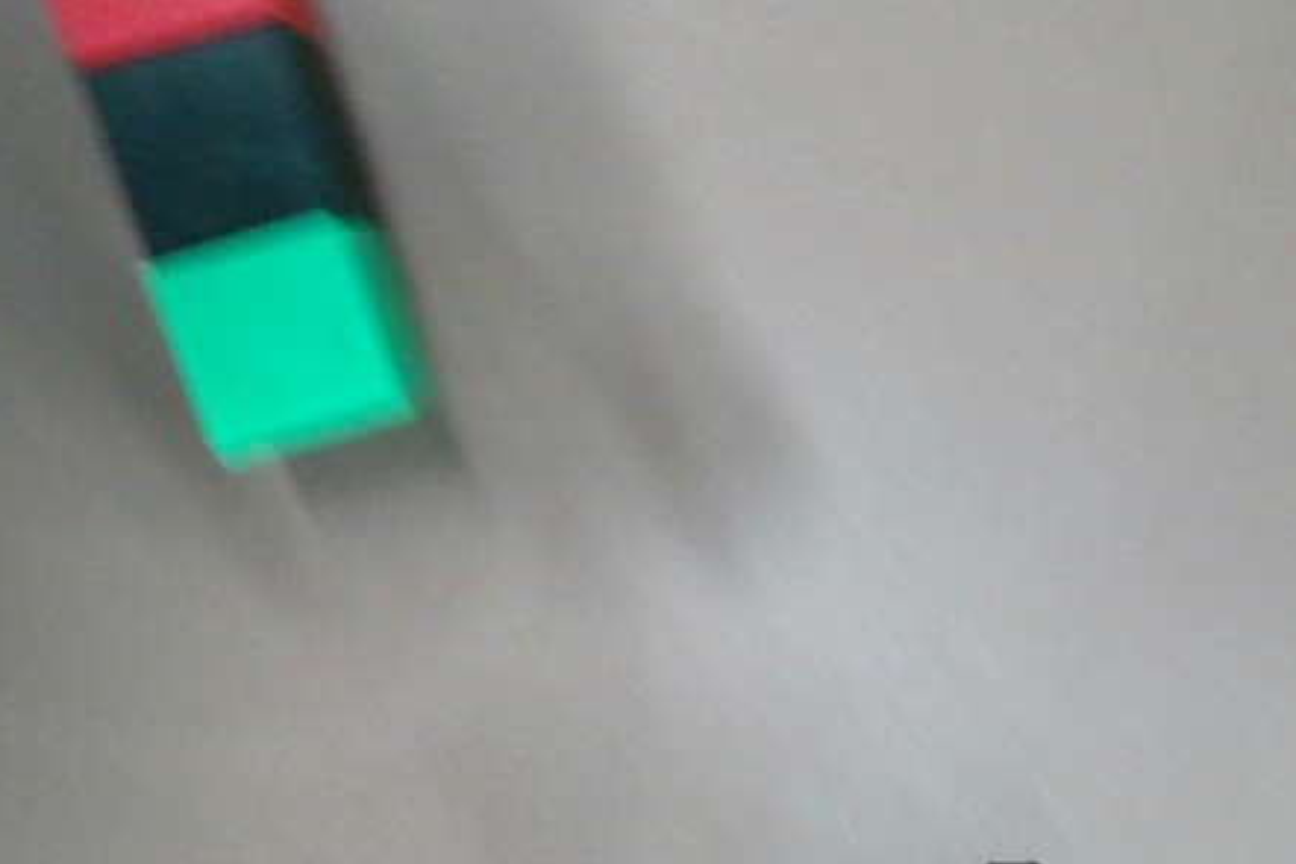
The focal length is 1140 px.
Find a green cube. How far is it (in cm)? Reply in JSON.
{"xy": [286, 327], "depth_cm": 19.0}
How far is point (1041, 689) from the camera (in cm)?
26.6
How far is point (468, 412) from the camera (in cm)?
23.8
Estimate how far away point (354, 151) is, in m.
0.225
